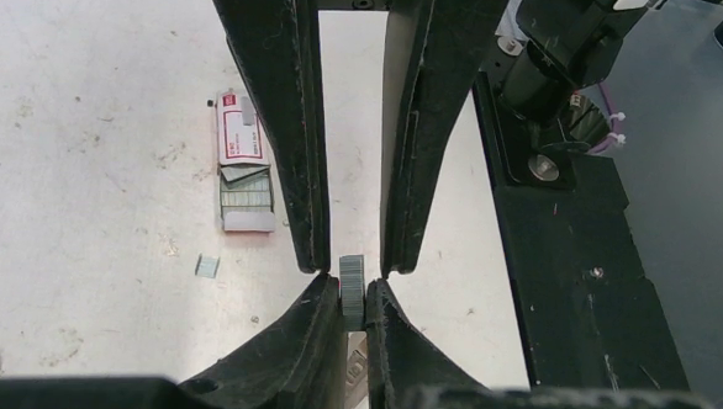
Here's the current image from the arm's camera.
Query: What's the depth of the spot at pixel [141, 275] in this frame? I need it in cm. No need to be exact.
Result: approx. 35 centimetres
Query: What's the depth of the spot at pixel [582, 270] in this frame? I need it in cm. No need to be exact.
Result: approx. 44 centimetres
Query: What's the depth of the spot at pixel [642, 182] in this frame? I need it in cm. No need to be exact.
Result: approx. 52 centimetres
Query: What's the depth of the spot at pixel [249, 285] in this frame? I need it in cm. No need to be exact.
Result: approx. 36 centimetres
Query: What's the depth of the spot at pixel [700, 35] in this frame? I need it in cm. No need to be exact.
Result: approx. 72 centimetres
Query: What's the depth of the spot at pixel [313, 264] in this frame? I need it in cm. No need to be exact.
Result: approx. 14 centimetres
